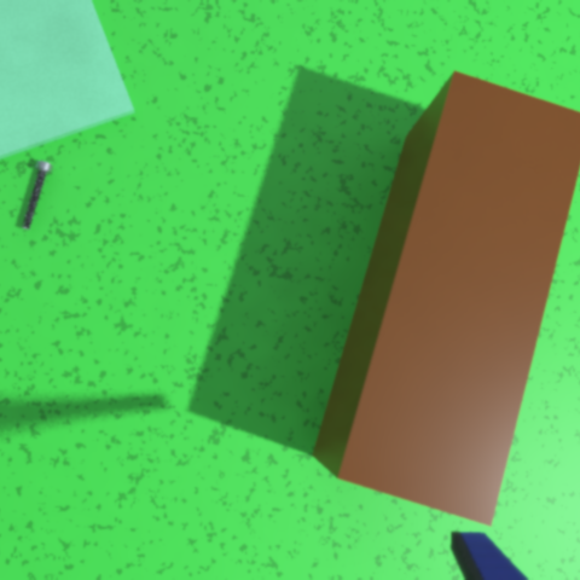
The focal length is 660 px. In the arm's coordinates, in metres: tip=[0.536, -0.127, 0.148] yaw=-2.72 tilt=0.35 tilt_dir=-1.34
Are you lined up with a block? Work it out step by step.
Block: at (454, 299)
Going straight down, the gripper lands at: (225, 480)
Error right in the image ≈ 0.061 m
Error up in the image ≈ 0.053 m
Image right, in the arm's axes = (cos(yaw), sin(yaw)) = (cos(-2.72), sin(-2.72)) = (-0.912, -0.409)
Image up, in the arm's axes = (-sin(yaw), cos(yaw)) = (0.409, -0.912)
Move = error right × image right + error up × image up = 0.061 × (-0.912, -0.409) + 0.053 × (0.409, -0.912) = (-0.034, -0.073) m
Target = tip + move = (0.536, -0.127) + (-0.034, -0.073) = (0.502, -0.200) m
Distance to move = √((-0.034)² + (-0.073)²) = 0.081 m
Lined up (within 0.02 m)? 0.081 ≥ 0.02, so no
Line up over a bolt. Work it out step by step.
Bolt: at (36, 191)
Going straight down, the gripper lands at: (225, 480)
Error right in the image ≈ -0.063 m
Error up in the image ≈ 0.095 m
Image right, in the arm's axes = (cos(yaw), sin(yaw)) = (cos(-2.72), sin(-2.72)) = (-0.912, -0.409)
Image up, in the arm's axes = (-sin(yaw), cos(yaw)) = (0.409, -0.912)
Move = error right × image right + error up × image up = -0.063 × (-0.912, -0.409) + 0.095 × (0.409, -0.912) = (0.096, -0.061) m
Target = tip + move = (0.536, -0.127) + (0.096, -0.061) = (0.632, -0.188) m
Distance to move = √(0.096² + (-0.061)²) = 0.114 m
Lined up before moving (within 0.02 m)? 0.114 ≥ 0.02, so no
